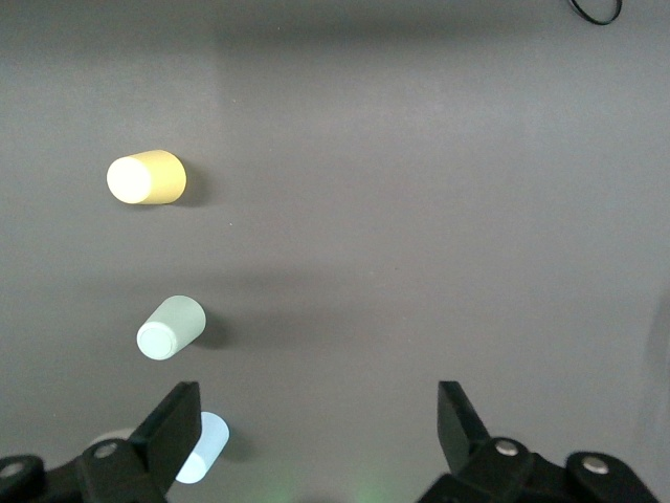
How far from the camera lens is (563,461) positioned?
26.16 inches

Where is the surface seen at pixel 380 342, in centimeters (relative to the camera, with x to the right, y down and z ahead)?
(6.6, 13.7, 62.5)

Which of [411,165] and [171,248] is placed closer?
[411,165]

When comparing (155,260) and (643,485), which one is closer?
(643,485)

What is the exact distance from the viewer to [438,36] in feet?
1.705

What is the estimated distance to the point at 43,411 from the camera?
0.675 m

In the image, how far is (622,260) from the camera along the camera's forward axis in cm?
58.1

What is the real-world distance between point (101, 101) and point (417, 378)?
0.614 meters

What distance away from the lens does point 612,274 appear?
0.586 metres

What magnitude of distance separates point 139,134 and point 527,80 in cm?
53.1

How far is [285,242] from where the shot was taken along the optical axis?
1.945 feet

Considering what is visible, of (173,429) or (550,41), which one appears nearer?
(173,429)

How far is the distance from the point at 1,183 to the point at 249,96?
39.0cm

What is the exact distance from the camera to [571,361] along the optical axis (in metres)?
0.621

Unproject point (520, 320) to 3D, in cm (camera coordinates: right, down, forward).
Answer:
(27.6, 10.1, 60.8)

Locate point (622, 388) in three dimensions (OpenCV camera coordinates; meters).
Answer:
(0.447, 0.212, 0.630)

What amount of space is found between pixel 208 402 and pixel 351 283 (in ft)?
1.023

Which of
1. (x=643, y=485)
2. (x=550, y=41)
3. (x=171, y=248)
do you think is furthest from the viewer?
(x=171, y=248)

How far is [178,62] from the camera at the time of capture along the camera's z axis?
0.538 metres

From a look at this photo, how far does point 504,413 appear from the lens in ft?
2.123

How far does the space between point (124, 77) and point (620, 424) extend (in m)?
0.911

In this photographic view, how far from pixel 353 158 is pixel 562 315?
1.282ft

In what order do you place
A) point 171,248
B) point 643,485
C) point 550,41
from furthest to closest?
point 171,248, point 550,41, point 643,485
